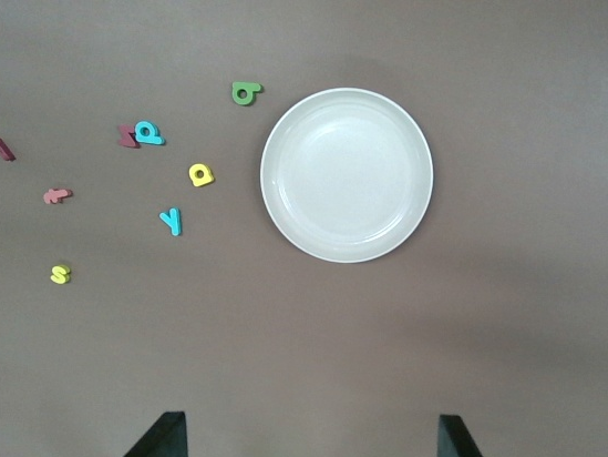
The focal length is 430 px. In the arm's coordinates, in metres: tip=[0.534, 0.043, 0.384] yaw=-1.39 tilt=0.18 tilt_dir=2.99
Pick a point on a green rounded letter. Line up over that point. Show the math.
Green rounded letter: pixel (244, 93)
Where the gripper would land: (351, 227)
Gap right in the image ≈ -0.124 m
Gap up in the image ≈ 0.157 m
Image right, in the arm's axes = (cos(yaw), sin(yaw)) = (cos(-1.39), sin(-1.39)) = (0.180, -0.984)
Image up, in the arm's axes = (-sin(yaw), cos(yaw)) = (0.984, 0.180)
Move = gap right * image right + gap up * image up = -0.124 * (0.180, -0.984) + 0.157 * (0.984, 0.180) = (0.132, 0.150) m
Goal = tip + move = (0.534, 0.043) + (0.132, 0.150) = (0.666, 0.193) m
Length of the move = sqrt(0.132^2 + 0.150^2) = 0.200 m
Lined up already (within 0.02 m)? 0.200 >= 0.02, so no
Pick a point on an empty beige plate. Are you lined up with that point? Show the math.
Empty beige plate: pixel (348, 175)
Where the gripper would land: (351, 227)
Gap right in the image ≈ -0.004 m
Gap up in the image ≈ 0.064 m
Image right, in the arm's axes = (cos(yaw), sin(yaw)) = (cos(-1.39), sin(-1.39)) = (0.180, -0.984)
Image up, in the arm's axes = (-sin(yaw), cos(yaw)) = (0.984, 0.180)
Move = gap right * image right + gap up * image up = -0.004 * (0.180, -0.984) + 0.064 * (0.984, 0.180) = (0.062, 0.015) m
Goal = tip + move = (0.534, 0.043) + (0.062, 0.015) = (0.596, 0.058) m
Length of the move = sqrt(0.062^2 + 0.015^2) = 0.064 m
Lined up (within 0.02 m)? 0.064 >= 0.02, so no
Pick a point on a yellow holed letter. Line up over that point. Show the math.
Yellow holed letter: pixel (202, 173)
Where the gripper would land: (351, 227)
Gap right in the image ≈ -0.183 m
Gap up in the image ≈ 0.066 m
Image right, in the arm's axes = (cos(yaw), sin(yaw)) = (cos(-1.39), sin(-1.39)) = (0.180, -0.984)
Image up, in the arm's axes = (-sin(yaw), cos(yaw)) = (0.984, 0.180)
Move = gap right * image right + gap up * image up = -0.183 * (0.180, -0.984) + 0.066 * (0.984, 0.180) = (0.032, 0.192) m
Goal = tip + move = (0.534, 0.043) + (0.032, 0.192) = (0.566, 0.235) m
Length of the move = sqrt(0.032^2 + 0.192^2) = 0.195 m
Lined up already (within 0.02 m)? 0.195 >= 0.02, so no
